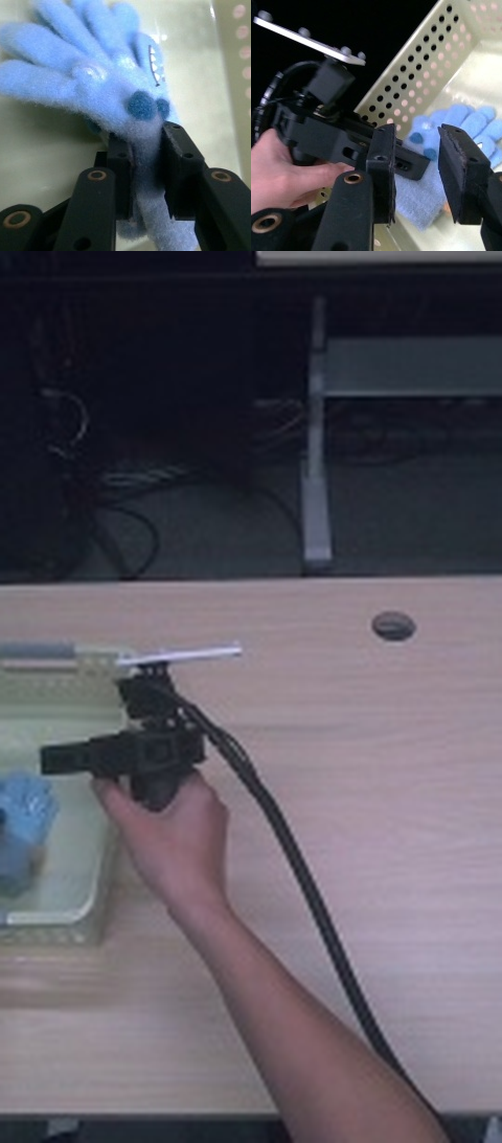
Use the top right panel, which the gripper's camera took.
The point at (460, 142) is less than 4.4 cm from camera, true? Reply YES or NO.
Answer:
NO
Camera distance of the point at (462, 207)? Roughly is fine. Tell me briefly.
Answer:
Around 7 cm.
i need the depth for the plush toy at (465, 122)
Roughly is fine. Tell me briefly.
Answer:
Around 23 cm.
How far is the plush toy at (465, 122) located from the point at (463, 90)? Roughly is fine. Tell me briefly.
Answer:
About 6 cm apart.
